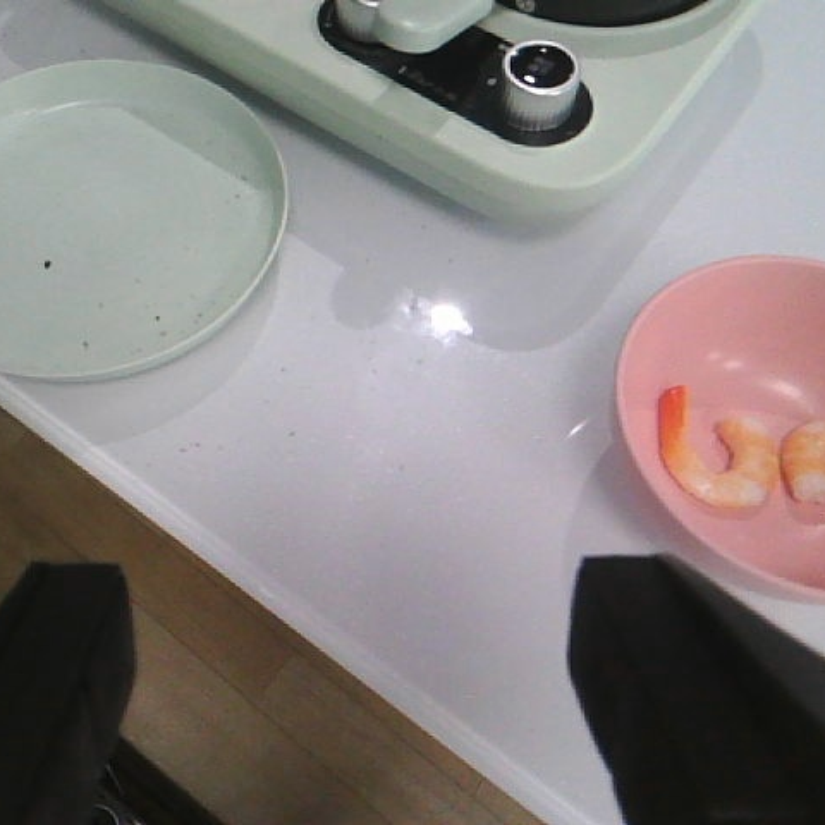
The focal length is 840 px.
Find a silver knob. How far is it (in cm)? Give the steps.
Pixel: (538, 67)
Endpoints: (541, 42), (541, 129)
Size in the image = 129 − 42 = 87 px
Physical size ≈ 3.5 cm
Depth = focal length × physical size / size in the image = 840 × 3.5 / 87 = 33.8 cm
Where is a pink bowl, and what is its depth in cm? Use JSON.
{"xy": [772, 339], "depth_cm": 34.4}
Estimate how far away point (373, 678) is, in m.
0.313
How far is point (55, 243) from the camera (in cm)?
39.7
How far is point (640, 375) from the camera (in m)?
0.326
